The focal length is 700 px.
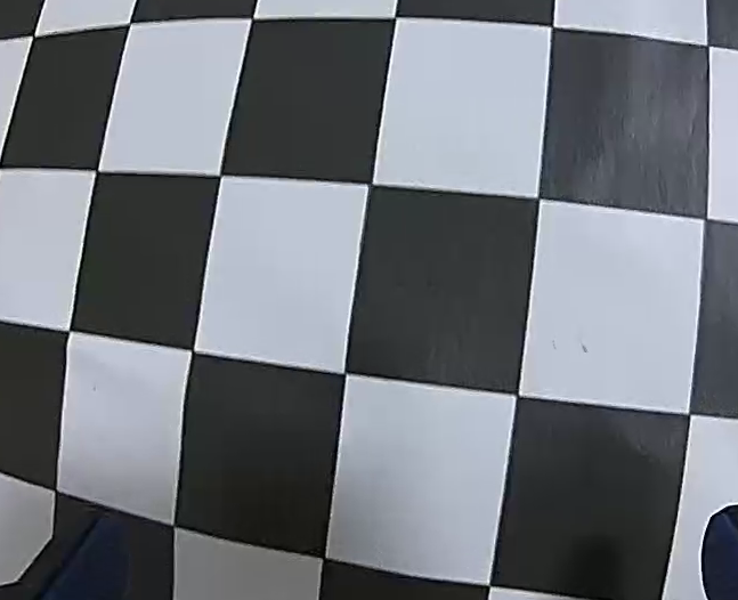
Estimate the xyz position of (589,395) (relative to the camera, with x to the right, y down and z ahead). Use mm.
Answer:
(46, 20, 142)

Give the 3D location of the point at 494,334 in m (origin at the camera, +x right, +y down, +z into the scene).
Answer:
(0.027, 0.007, 0.148)

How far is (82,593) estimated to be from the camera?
0.306 feet

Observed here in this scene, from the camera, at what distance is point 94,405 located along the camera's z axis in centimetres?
16.8

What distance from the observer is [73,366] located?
0.17 metres

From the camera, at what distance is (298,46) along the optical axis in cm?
16.6

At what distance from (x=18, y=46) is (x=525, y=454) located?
0.19m

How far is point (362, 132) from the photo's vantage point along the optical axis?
6.28 inches

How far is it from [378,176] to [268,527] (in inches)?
3.32

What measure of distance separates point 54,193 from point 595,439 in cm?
15.1

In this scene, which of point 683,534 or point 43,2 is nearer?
point 683,534

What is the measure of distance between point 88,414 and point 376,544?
3.15 inches

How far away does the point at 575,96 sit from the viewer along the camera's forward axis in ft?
0.49

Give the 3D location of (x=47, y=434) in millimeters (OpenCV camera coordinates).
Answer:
(-86, 35, 171)

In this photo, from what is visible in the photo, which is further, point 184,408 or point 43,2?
point 43,2

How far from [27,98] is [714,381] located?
197mm

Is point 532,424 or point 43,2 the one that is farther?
point 43,2

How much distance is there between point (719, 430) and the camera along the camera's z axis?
135 millimetres

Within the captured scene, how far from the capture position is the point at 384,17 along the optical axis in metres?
0.16

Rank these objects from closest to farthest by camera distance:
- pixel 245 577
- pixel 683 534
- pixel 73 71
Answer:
pixel 683 534, pixel 245 577, pixel 73 71

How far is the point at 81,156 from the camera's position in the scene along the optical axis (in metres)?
0.18

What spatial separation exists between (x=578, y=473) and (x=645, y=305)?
0.127 feet

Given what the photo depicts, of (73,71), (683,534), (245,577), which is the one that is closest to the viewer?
(683,534)
